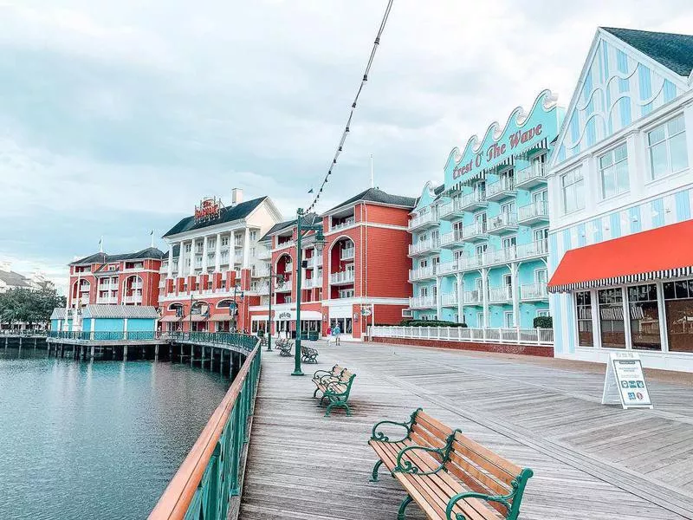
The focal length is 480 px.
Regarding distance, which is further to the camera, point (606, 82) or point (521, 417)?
point (606, 82)

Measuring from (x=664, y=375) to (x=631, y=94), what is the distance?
9935 mm

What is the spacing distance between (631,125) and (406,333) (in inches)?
844

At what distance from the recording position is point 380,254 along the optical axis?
4459 cm

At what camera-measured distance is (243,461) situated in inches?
227

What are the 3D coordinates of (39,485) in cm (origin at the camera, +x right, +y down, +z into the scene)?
(-802, 589, 1255)

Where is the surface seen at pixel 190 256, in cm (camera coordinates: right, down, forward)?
(-2358, -59, 7250)

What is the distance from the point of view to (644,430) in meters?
7.68

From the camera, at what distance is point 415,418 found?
5.66 m

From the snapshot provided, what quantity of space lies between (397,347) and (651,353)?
56.4 ft

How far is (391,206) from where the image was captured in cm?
4553

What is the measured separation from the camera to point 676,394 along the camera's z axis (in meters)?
11.0

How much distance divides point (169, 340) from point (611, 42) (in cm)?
5066

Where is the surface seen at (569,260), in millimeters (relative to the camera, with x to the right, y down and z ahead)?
(9228, 18, 19891)

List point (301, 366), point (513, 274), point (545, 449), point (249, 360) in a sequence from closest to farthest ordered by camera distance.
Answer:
point (545, 449) → point (249, 360) → point (301, 366) → point (513, 274)

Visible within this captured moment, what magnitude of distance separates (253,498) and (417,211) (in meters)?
41.3

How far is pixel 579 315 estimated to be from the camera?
20.3 m

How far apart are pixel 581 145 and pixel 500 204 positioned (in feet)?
45.2

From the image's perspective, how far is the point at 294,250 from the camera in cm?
5338

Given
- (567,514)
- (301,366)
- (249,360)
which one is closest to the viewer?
(567,514)

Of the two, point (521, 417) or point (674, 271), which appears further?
point (674, 271)

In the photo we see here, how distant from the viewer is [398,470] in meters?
4.41

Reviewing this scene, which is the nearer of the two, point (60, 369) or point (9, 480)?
point (9, 480)
